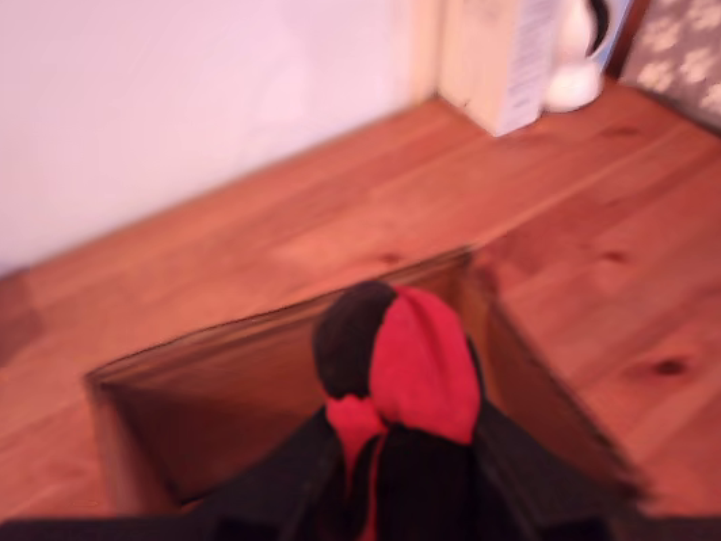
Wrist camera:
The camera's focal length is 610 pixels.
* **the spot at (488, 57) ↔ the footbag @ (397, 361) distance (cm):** 51.1
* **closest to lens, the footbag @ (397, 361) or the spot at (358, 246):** footbag @ (397, 361)
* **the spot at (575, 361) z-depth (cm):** 41.7
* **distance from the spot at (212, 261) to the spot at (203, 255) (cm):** 0.9
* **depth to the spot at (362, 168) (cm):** 56.1
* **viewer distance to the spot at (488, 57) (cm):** 55.1
